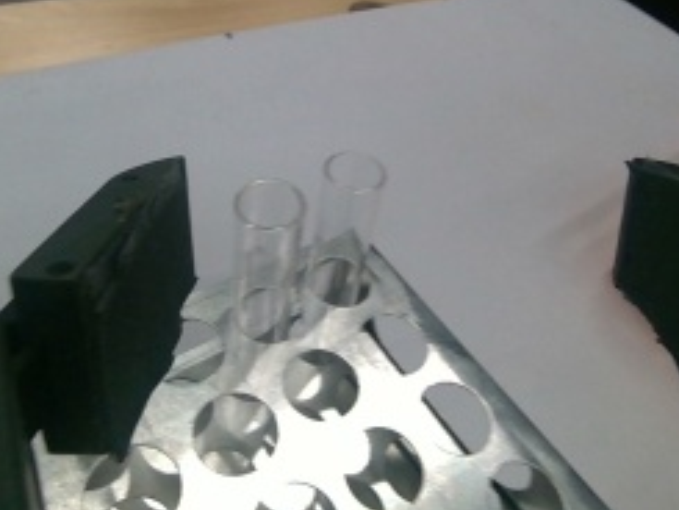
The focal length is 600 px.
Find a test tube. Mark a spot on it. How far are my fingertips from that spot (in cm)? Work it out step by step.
Where the fingertips would meet: at (396, 196), depth ≈ 11.2 cm
Test tube: at (350, 187), depth ≈ 14.1 cm
Forward = object depth − fingertip depth = 14.1 − 11.2 = 2.9 cm
Right of the fingertips ≈ -0.8 cm
Down from the fingertips ≈ -0.2 cm
Straight-line distance = √(forward² + right² + down²) = √(2.9² + (-0.8)² + (-0.2)²) = 3.0 cm
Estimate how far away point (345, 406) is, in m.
0.141
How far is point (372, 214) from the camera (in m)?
0.148
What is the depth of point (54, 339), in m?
0.065
